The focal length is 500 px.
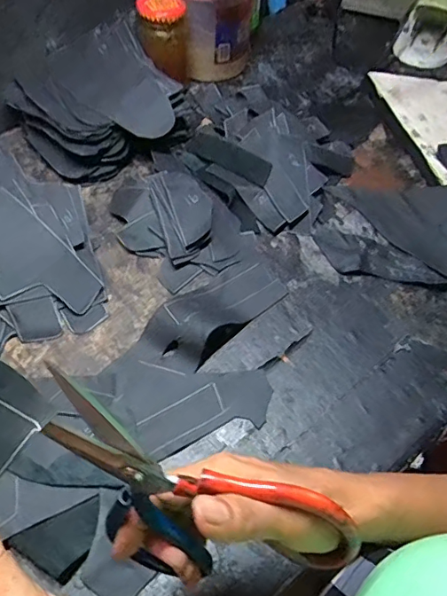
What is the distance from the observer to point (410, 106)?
0.685 metres

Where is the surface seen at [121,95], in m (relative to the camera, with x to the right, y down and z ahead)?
(-0.118, -0.231, 0.602)

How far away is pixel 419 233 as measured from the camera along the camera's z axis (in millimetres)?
577

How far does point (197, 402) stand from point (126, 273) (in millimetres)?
172

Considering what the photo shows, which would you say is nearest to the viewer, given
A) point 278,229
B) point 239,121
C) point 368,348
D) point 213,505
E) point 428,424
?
point 213,505

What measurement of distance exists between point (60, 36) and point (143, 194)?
0.888 ft

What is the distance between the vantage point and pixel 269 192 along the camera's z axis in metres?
0.590

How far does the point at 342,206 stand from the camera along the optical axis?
23.82 inches

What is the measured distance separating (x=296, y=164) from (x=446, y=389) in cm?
30.1

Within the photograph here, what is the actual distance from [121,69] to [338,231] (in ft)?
1.061

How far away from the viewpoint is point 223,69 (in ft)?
2.432

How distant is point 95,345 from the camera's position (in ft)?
1.597

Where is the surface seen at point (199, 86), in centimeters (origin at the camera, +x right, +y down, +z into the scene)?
(-3.4, -29.7, 74.2)

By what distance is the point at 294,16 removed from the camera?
0.849 meters

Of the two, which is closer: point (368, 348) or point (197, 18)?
point (368, 348)

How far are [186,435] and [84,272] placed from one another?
198 mm

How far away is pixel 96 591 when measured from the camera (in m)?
0.353

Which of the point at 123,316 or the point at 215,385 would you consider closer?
the point at 215,385

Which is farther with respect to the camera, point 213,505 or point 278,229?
point 278,229

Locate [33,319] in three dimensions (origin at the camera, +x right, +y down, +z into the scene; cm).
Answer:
(-18.6, 2.2, 49.2)

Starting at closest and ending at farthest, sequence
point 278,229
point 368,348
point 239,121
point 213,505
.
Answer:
point 213,505
point 368,348
point 278,229
point 239,121

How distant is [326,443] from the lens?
428mm

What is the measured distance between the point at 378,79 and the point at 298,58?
12.9cm
